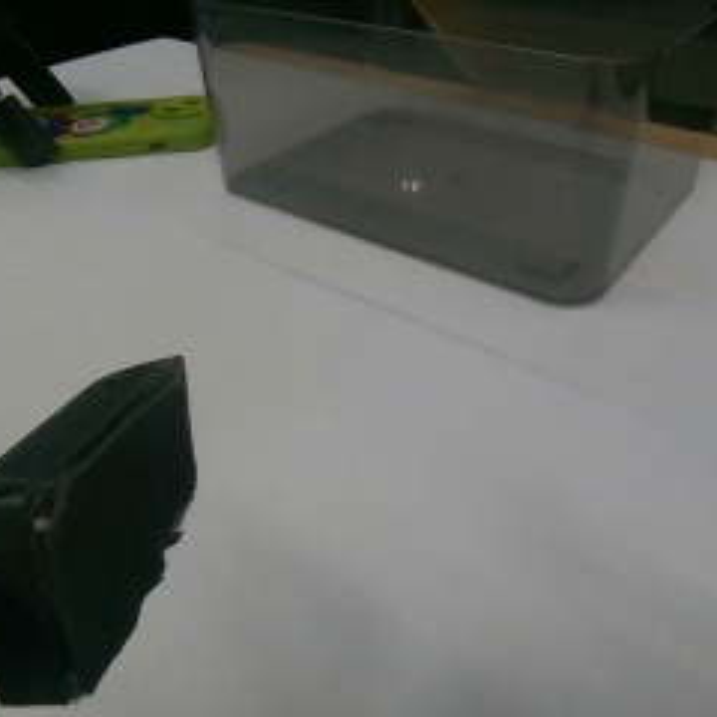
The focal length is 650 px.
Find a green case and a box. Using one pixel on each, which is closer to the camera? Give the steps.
Green case: pixel (156, 126), depth ~ 41.4 cm
Box: pixel (437, 123), depth ~ 25.7 cm
Depths: 25.7 < 41.4
Answer: box
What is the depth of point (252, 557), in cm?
18.2
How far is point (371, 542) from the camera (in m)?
0.18
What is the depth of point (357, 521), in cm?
19.1
